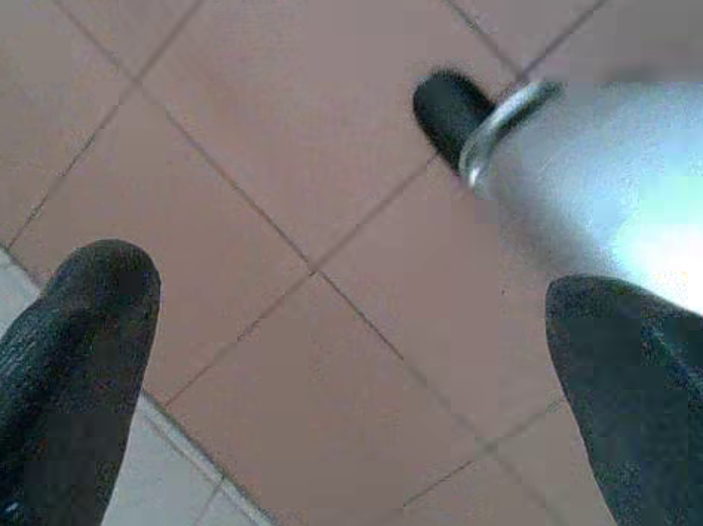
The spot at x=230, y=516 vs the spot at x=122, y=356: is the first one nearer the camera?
Nope.

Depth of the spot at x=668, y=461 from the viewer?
7.2 cm.

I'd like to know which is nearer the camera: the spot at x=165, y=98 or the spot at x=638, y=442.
The spot at x=638, y=442.

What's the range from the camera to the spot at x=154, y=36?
64.1 cm.

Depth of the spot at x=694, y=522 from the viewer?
6.8 cm.

